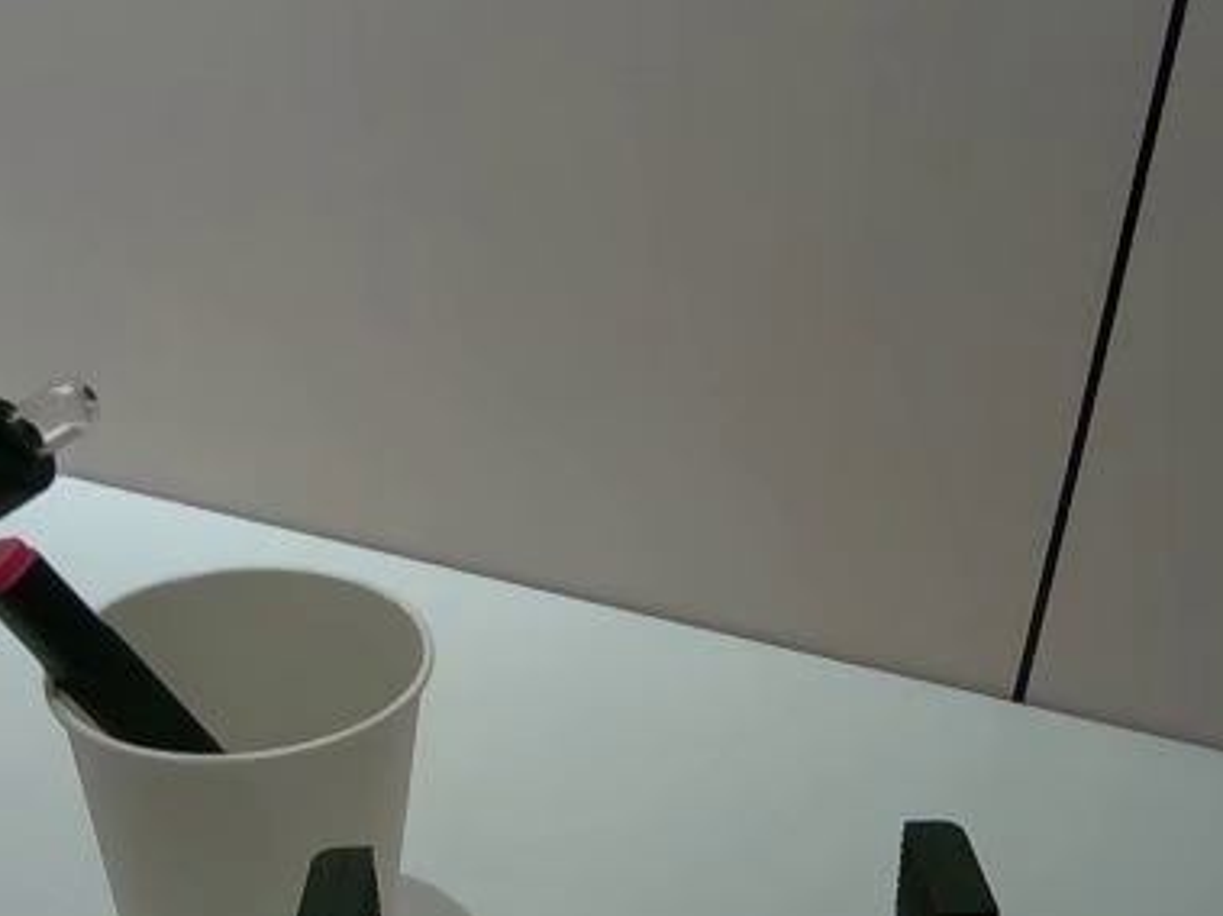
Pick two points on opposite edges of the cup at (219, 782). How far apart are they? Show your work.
Real size ≈ 7.7 cm
Edges: (92, 822), (415, 721)
Size in pixels = sqrt((415 - 92)^2 + (822 - 721)^2) = 338 px
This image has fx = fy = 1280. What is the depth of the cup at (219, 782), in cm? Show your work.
Distance = focal length * real size / size in pixels = 1280 * 7.7 / 338 = 29.2 cm
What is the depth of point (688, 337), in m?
0.506
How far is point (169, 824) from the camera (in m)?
0.276
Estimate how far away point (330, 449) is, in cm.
58.2
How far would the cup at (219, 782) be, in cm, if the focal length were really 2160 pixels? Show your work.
Distance = focal length * real size / size in pixels = 2160 * 7.7 / 338 = 49.2 cm
